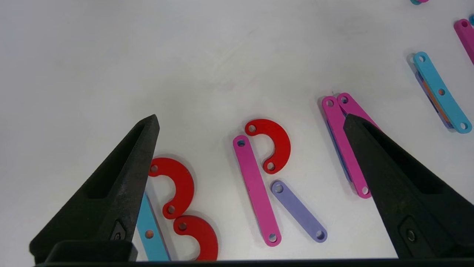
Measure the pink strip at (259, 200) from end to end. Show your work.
Real size: about 13.1 cm
Edge pixels: (239, 135), (274, 246)
Size in the image = sqrt((274 - 239)^2 + (246 - 135)^2) = 116 px
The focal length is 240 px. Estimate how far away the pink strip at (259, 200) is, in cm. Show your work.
Depth = focal length * real size / size in the image = 240 * 13.1 / 116 = 27.1 cm
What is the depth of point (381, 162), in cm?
8.9
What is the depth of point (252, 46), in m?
0.315
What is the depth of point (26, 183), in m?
0.271
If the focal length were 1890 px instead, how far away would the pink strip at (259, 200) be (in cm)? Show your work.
Depth = focal length * real size / size in the image = 1890 * 13.1 / 116 = 213.4 cm
